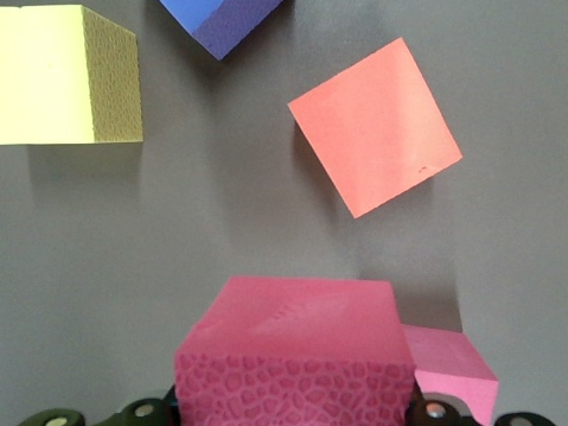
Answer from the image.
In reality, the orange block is 58 mm wide.
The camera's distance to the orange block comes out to 211 mm.
